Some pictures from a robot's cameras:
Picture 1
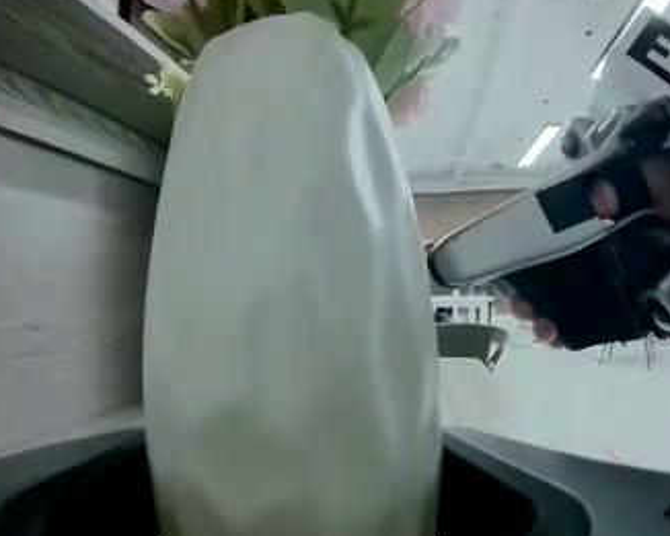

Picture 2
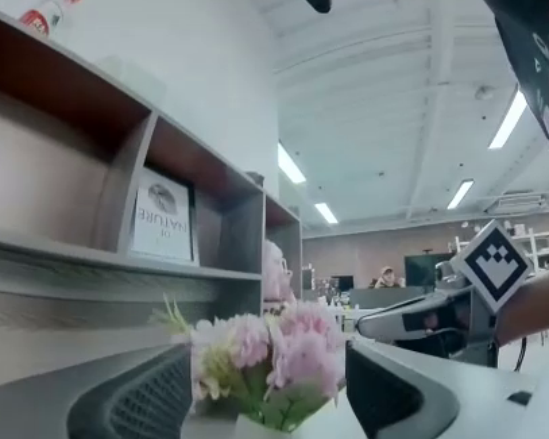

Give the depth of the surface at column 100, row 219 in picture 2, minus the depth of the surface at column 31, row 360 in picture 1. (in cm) 5.4 cm
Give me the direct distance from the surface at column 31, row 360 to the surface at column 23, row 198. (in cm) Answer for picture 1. 15.7 cm
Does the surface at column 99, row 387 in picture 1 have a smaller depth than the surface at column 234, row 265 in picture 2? Yes
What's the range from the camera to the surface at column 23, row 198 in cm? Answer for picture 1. 20.8 cm
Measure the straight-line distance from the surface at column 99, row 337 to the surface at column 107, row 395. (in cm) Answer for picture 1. 7.0 cm
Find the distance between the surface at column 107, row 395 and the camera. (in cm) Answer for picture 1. 28.8 cm
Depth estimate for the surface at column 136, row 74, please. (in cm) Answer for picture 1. 23.5 cm
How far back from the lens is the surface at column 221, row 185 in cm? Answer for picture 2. 50.2 cm
